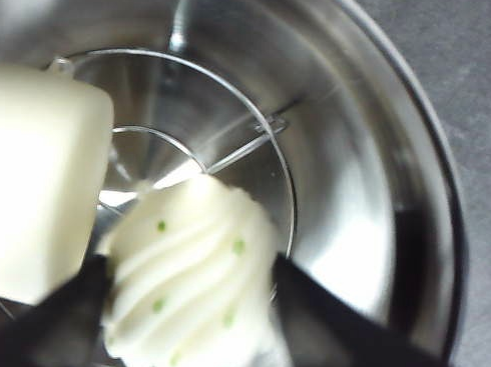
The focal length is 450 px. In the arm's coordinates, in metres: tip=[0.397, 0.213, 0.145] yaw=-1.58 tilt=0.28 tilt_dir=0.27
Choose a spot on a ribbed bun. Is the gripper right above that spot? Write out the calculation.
Ribbed bun: at (191, 296)
Spot straight below the gripper: (192, 268)
Offset right in the picture ≈ 0.001 m
Offset up in the picture ≈ -0.002 m
Picture right, in the arm's axes = (cos(yaw), sin(yaw)) = (cos(-1.58), sin(-1.58)) = (-0.009, -1.000)
Picture up, in the arm's axes = (-sin(yaw), cos(yaw)) = (1.000, -0.009)
Move = offset right × picture right + offset up × picture up = 0.001 × (-0.009, -1.000) + (-0.002) × (1.000, -0.009) = (-0.002, -0.001) m
Goal = tip + move = (0.397, 0.213) + (-0.002, -0.001) = (0.395, 0.212) m
Length of the move = √((-0.002)² + (-0.001)²) = 0.002 m
Lined up (within 0.02 m)? 0.002 < 0.02, so yes
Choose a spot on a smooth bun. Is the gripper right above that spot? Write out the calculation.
Smooth bun: at (10, 182)
Spot straight below the gripper: (192, 268)
Offset right in the picture ≈ -0.040 m
Offset up in the picture ≈ 0.026 m
Picture right, in the arm's axes = (cos(yaw), sin(yaw)) = (cos(-1.58), sin(-1.58)) = (-0.009, -1.000)
Picture up, in the arm's axes = (-sin(yaw), cos(yaw)) = (1.000, -0.009)
Move = offset right × picture right + offset up × picture up = -0.040 × (-0.009, -1.000) + 0.026 × (1.000, -0.009) = (0.026, 0.040) m
Goal = tip + move = (0.397, 0.213) + (0.026, 0.040) = (0.423, 0.253) m
Length of the move = √(0.026² + 0.040²) = 0.048 m
Lined up (within 0.02 m)? 0.048 ≥ 0.02, so no
